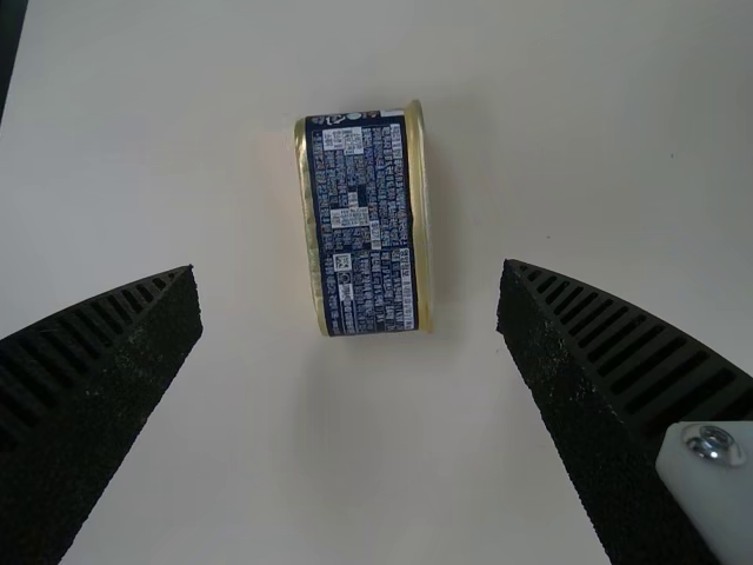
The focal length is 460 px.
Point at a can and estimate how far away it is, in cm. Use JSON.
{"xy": [361, 164], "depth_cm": 18.2}
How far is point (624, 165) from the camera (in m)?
0.25
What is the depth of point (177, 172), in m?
0.23
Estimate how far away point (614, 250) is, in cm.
26.1
